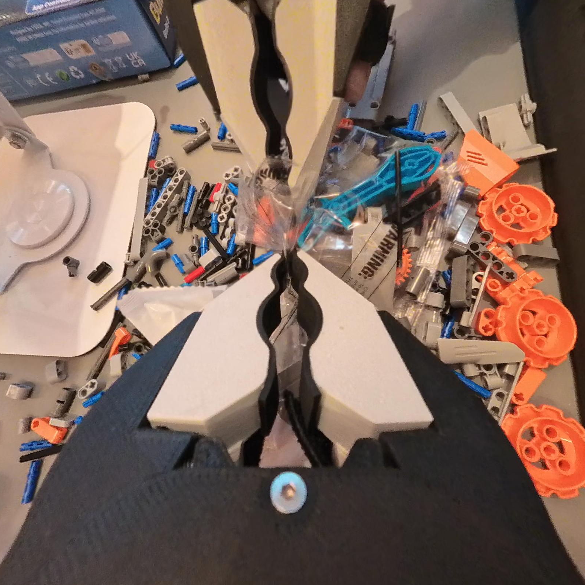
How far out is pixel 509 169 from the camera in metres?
0.176

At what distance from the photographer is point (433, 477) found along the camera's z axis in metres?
0.056

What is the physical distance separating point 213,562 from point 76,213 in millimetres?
276

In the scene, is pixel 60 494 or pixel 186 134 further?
pixel 186 134

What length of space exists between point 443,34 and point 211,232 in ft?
0.779

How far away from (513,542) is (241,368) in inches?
2.33

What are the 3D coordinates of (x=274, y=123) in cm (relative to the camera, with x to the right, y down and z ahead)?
(-0.9, -8.6, 14.7)

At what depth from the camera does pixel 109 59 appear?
0.263m

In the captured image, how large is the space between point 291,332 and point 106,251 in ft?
0.549

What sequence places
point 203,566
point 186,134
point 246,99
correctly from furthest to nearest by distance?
point 186,134
point 246,99
point 203,566

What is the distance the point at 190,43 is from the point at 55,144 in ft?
0.742

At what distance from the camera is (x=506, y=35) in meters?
0.216

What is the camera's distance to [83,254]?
0.233 meters

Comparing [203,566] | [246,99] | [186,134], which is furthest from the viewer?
[186,134]

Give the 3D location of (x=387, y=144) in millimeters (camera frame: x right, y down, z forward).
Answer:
(59, -94, 184)

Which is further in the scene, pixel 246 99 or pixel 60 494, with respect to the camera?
pixel 246 99

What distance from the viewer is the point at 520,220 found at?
6.95 inches

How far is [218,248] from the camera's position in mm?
211

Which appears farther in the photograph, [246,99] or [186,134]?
[186,134]

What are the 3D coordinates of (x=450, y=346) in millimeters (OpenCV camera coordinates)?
(85, 28, 160)

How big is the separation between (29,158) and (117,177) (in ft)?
0.314

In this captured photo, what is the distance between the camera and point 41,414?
8.19 inches

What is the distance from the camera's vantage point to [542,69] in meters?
0.193
